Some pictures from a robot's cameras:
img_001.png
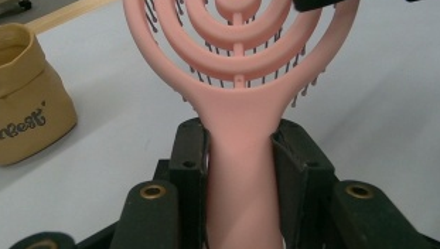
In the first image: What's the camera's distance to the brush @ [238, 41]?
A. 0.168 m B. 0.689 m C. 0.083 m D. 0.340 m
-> C.
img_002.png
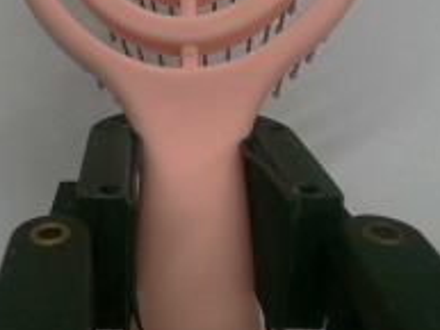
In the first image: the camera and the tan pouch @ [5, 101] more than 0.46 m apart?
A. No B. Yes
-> A.
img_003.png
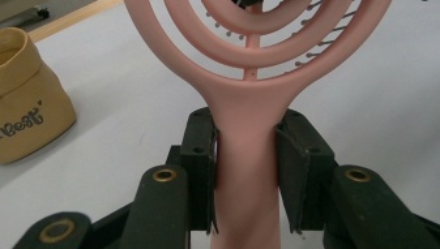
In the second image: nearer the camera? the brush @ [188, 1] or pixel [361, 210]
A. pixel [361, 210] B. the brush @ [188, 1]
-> B.
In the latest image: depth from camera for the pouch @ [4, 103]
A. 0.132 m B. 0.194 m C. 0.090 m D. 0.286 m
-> B.
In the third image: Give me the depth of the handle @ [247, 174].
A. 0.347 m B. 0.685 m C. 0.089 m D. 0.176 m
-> C.
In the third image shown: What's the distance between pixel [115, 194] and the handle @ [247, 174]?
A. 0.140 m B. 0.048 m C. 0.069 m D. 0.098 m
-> A.
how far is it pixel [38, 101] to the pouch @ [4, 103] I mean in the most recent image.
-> 0.022 m
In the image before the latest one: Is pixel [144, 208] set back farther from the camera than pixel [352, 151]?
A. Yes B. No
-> B.
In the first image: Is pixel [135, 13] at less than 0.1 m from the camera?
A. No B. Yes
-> B.
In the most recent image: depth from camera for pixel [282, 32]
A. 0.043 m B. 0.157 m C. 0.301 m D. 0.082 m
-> C.
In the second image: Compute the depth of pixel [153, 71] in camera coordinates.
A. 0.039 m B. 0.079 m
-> B.
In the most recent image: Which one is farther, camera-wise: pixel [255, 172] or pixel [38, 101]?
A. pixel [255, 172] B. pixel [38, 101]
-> B.
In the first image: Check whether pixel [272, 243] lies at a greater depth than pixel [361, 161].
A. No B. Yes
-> A.
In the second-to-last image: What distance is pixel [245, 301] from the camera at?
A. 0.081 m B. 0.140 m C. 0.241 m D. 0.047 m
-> A.
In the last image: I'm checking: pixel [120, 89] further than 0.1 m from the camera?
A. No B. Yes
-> B.
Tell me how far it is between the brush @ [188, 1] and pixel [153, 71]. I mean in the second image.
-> 0.013 m
